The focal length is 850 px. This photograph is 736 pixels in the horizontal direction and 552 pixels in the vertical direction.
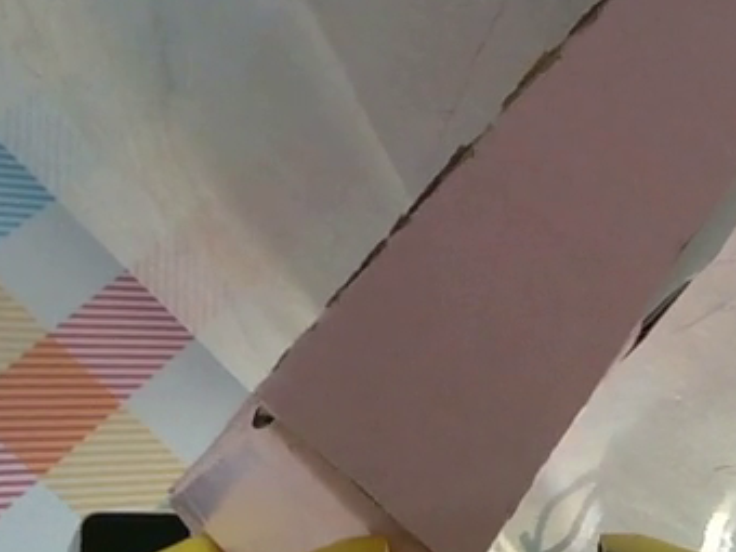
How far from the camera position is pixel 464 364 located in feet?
0.317

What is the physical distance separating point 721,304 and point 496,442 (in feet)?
0.538

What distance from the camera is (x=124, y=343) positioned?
795 millimetres

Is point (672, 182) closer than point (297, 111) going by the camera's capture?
Yes

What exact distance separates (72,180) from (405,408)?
2.024 feet

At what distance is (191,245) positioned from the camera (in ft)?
1.857

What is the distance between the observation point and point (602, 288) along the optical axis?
0.104 metres

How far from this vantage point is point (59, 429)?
0.765m

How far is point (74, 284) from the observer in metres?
0.793

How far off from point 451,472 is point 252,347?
0.559 m

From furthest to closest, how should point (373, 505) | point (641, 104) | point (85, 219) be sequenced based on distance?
point (85, 219) → point (641, 104) → point (373, 505)

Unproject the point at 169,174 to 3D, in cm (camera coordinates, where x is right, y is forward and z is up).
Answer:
(-11.0, 49.7, 5.8)

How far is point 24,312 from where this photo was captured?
77.6cm

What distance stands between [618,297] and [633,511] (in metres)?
0.308

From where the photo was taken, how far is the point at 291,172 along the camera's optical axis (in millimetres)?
378

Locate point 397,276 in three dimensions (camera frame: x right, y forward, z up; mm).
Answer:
(4, 98, 0)

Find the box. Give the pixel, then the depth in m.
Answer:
(561,256), 0.103 m

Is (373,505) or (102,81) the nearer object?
(373,505)
